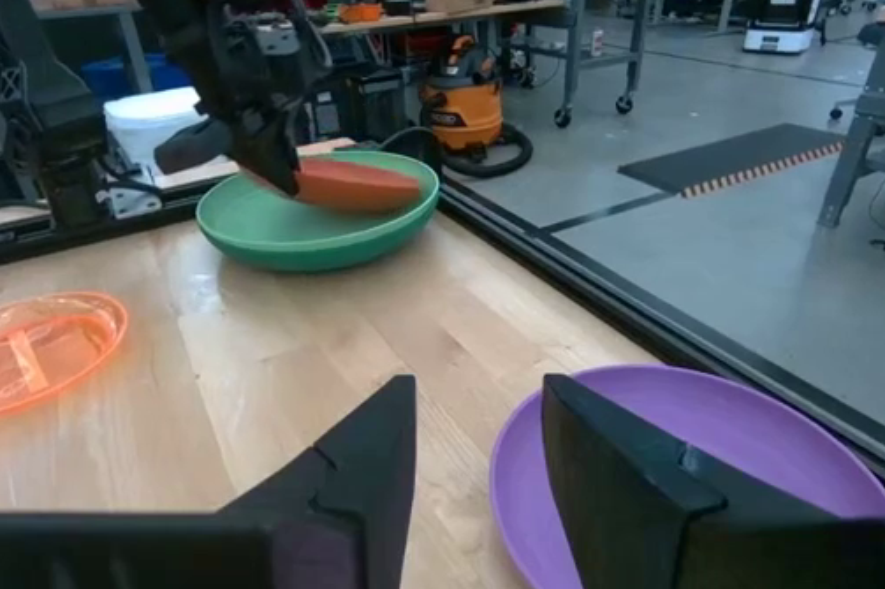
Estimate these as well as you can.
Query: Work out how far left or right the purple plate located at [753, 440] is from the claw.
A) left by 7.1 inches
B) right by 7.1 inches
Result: B
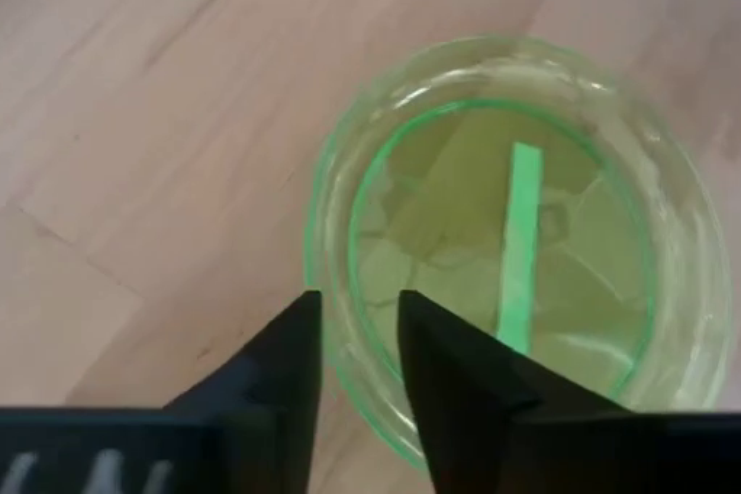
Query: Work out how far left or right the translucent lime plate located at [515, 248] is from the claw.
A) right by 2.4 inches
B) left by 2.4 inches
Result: A
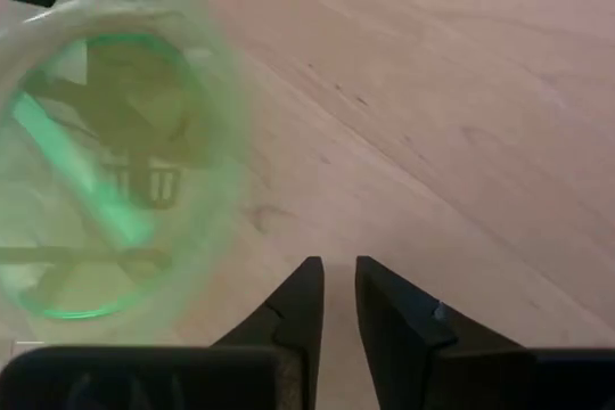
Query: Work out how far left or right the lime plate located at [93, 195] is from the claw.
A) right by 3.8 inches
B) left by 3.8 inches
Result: B
